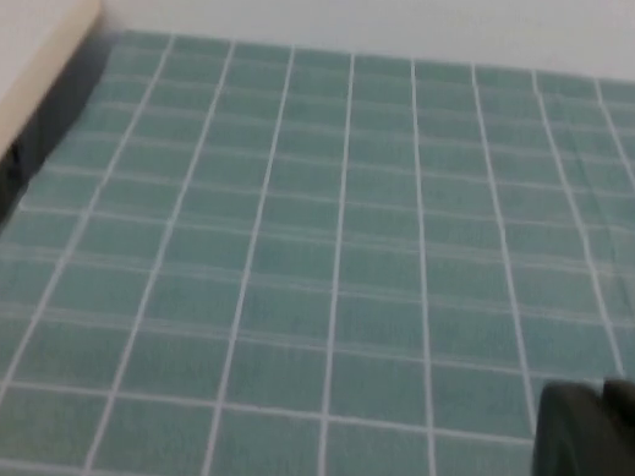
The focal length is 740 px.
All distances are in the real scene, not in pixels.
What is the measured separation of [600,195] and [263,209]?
0.221 m

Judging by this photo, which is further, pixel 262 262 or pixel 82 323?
pixel 262 262

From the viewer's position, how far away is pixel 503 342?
380 millimetres

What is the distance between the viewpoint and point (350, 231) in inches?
17.22

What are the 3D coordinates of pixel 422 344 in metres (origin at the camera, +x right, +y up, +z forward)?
(0.053, -0.054, 0.373)

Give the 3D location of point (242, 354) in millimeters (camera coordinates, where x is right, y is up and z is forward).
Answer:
(-36, -56, 357)

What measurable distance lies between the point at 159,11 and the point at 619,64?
375mm

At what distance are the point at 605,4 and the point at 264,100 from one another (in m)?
0.275

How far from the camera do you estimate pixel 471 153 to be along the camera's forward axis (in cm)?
51.6

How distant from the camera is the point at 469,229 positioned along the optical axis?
450 mm

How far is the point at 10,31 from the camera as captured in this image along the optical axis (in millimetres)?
515

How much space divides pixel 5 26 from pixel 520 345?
0.401 metres

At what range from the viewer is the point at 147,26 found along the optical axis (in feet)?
2.015

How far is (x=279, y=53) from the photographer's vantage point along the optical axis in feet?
1.978

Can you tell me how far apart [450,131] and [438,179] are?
0.063 m

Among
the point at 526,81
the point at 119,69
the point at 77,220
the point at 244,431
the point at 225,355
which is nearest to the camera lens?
the point at 244,431

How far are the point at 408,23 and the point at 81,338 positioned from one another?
1.237 ft

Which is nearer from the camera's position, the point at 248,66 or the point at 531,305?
the point at 531,305

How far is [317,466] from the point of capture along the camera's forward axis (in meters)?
0.313

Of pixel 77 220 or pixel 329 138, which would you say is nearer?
pixel 77 220

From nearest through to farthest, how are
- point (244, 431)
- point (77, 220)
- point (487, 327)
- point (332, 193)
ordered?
point (244, 431) → point (487, 327) → point (77, 220) → point (332, 193)

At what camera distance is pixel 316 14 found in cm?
59.9

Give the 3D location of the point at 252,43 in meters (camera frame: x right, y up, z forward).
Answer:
(-0.053, 0.159, 0.611)
